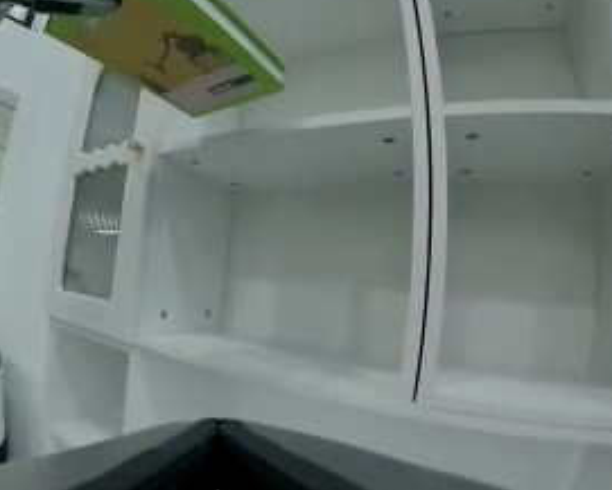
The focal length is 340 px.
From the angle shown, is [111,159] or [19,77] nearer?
[111,159]

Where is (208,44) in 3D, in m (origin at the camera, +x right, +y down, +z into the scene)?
(-0.093, -0.215, 0.322)

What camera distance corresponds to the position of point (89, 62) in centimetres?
64.5

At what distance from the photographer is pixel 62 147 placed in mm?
1135

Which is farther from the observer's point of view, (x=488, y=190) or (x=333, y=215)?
(x=333, y=215)

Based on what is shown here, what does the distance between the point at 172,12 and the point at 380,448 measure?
699 millimetres

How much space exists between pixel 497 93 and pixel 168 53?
562 millimetres

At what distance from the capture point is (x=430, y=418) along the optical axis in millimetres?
329

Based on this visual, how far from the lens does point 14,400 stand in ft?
3.437

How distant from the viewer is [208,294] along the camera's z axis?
65.4cm

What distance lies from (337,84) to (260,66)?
35.1 centimetres

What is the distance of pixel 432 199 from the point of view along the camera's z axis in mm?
363

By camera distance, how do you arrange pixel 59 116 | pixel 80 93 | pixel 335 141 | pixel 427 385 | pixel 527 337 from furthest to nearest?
1. pixel 59 116
2. pixel 80 93
3. pixel 527 337
4. pixel 335 141
5. pixel 427 385

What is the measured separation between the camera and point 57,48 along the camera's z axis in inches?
52.84

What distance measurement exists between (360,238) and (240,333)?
1.000 ft

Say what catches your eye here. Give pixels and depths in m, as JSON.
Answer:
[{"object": "book", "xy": [168, 23], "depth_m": 0.284}]

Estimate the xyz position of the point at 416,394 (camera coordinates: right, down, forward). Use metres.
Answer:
(0.118, 0.150, 0.340)

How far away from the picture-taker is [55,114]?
47.89 inches
